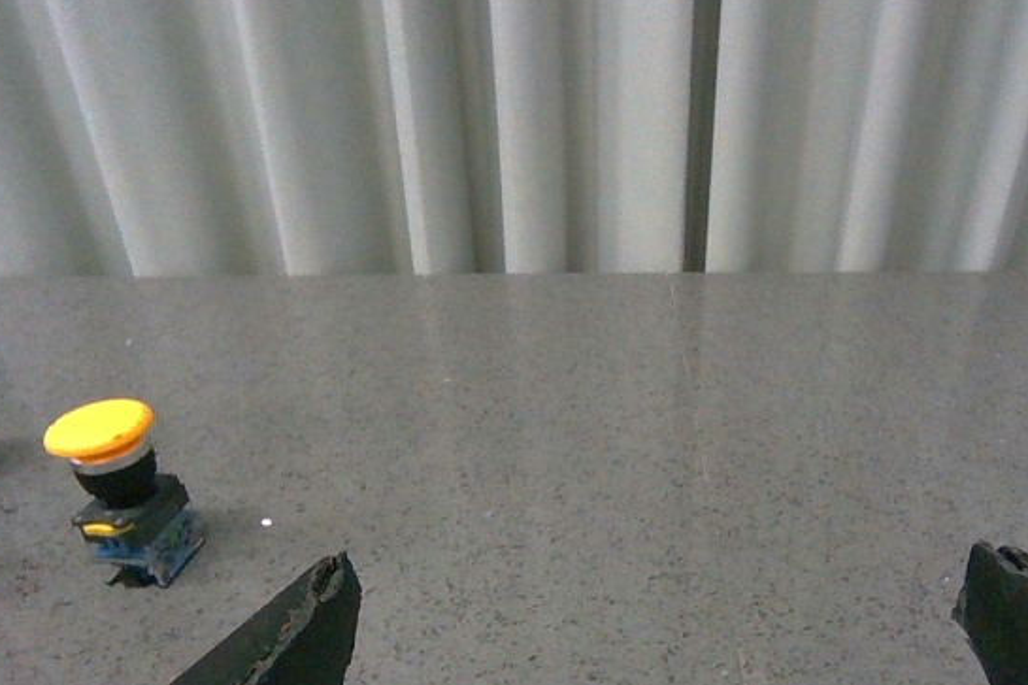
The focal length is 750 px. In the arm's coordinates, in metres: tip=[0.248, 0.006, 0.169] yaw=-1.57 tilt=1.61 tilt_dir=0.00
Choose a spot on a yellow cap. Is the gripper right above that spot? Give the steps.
Yellow cap: pixel (106, 429)
Where the gripper would land: below the picture
Offset right in the picture ≈ -0.197 m
Offset up in the picture ≈ 0.178 m
Picture right, in the arm's axes = (cos(yaw), sin(yaw)) = (cos(-1.57), sin(-1.57)) = (0.001, -1.000)
Picture up, in the arm's axes = (-sin(yaw), cos(yaw)) = (1.000, 0.001)
Move = offset right · picture right + offset up · picture up = -0.197 · (0.001, -1.000) + 0.178 · (1.000, 0.001) = (0.178, 0.197) m
New position = tip + move = (0.248, 0.006) + (0.178, 0.197) = (0.426, 0.203) m
Length of the move = √(0.178² + 0.197²) = 0.266 m
Lined up (within 0.02 m)? 0.266 ≥ 0.02, so no
